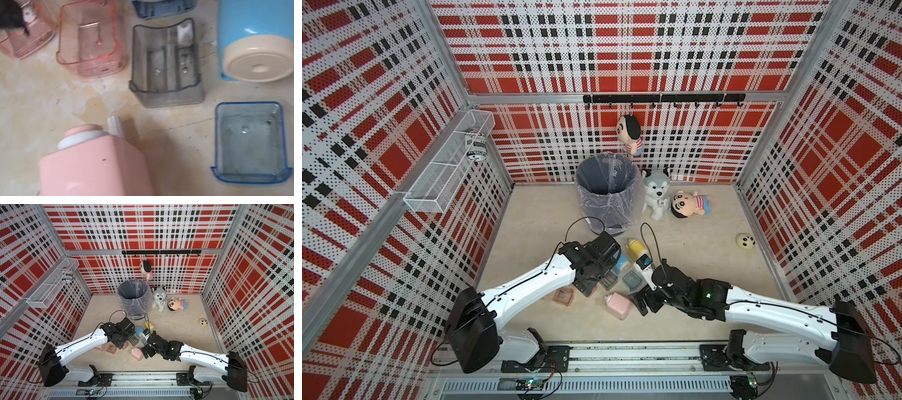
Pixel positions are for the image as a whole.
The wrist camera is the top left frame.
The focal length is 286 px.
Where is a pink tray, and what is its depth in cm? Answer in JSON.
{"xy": [90, 37], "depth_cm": 29.0}
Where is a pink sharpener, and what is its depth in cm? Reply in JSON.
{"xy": [95, 193], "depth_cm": 16.8}
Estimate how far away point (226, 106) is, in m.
0.238
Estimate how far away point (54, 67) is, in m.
0.287
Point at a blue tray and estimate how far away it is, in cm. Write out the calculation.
Pixel: (251, 143)
Endpoints: (215, 144), (286, 143)
Size in the image = sqrt((286 - 215)^2 + (144 - 143)^2) = 71 px
Physical size ≈ 5.7 cm
Depth = focal length * physical size / size in the image = 286 * 5.7 / 71 = 23.0 cm
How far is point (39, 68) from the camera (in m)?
0.289
